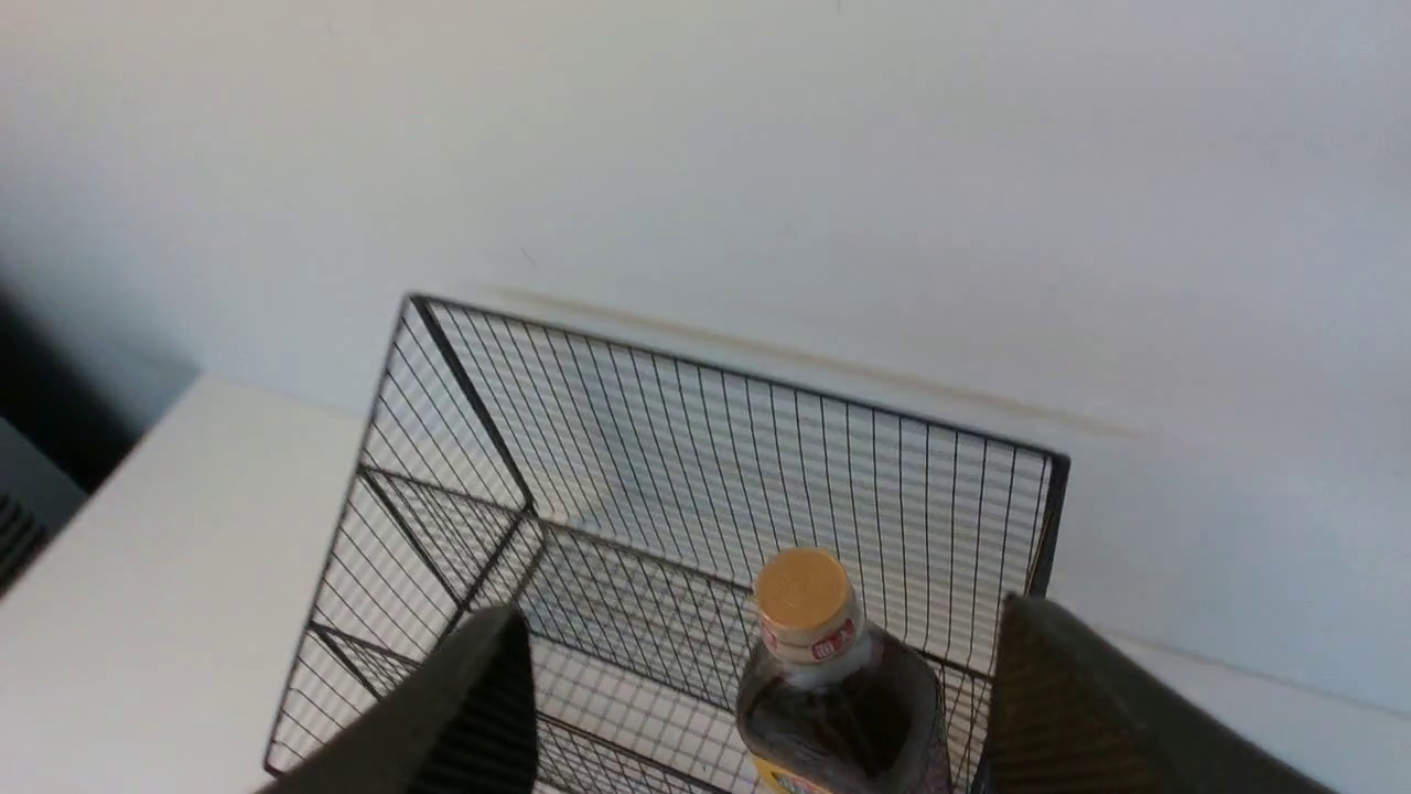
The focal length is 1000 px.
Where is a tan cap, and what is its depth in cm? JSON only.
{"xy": [810, 619], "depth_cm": 36.1}
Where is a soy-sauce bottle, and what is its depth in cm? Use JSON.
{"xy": [840, 704], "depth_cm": 39.2}
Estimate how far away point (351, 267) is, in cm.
67.0
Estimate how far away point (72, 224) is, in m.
0.80
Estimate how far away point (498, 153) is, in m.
0.52
